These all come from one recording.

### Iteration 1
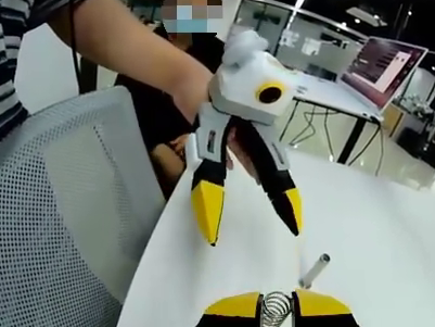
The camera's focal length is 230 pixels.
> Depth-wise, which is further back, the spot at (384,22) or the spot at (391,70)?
The spot at (384,22)
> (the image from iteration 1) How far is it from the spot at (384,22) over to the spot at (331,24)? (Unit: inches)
52.3 inches
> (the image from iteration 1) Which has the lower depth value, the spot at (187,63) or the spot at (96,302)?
The spot at (96,302)

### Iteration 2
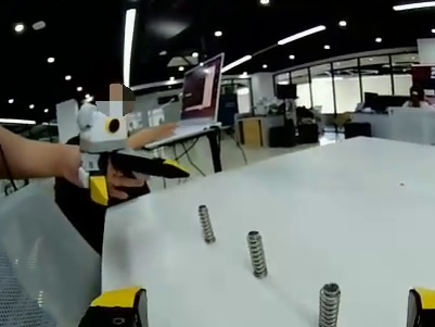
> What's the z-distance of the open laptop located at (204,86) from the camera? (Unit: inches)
32.9 inches
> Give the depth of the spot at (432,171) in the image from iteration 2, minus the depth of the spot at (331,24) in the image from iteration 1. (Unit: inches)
-154.6 inches
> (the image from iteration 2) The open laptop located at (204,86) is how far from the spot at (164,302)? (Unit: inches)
29.7 inches
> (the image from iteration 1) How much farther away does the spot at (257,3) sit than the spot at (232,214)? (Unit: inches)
175.6 inches
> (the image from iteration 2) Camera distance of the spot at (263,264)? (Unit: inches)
9.5 inches
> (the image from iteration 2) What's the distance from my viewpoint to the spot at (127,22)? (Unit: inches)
122.0 inches
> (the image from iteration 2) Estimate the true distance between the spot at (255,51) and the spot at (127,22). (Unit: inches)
135.3 inches
